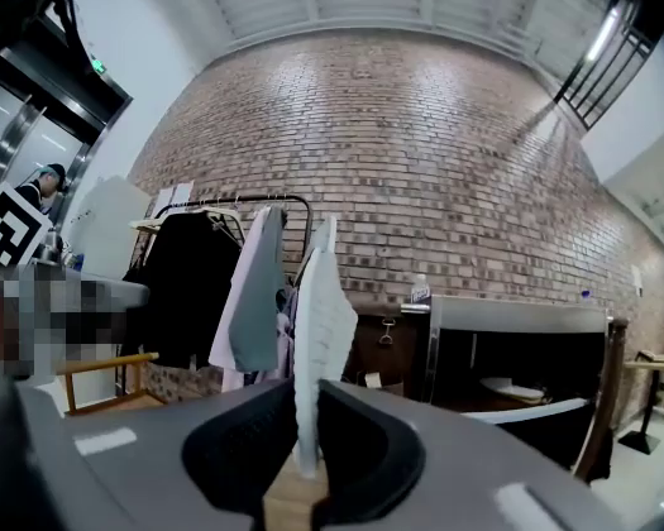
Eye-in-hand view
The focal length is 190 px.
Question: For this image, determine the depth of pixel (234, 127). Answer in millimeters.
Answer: Close to 1372 millimeters.

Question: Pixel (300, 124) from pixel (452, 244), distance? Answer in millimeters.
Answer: About 1325 millimeters.

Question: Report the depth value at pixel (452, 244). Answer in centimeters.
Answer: I'd estimate 93.5 centimeters.

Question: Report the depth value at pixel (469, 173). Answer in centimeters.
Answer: I'd estimate 104.7 centimeters.

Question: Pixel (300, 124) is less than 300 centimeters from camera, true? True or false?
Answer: true

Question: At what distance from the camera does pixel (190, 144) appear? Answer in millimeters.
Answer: Somewhere near 1405 millimeters.

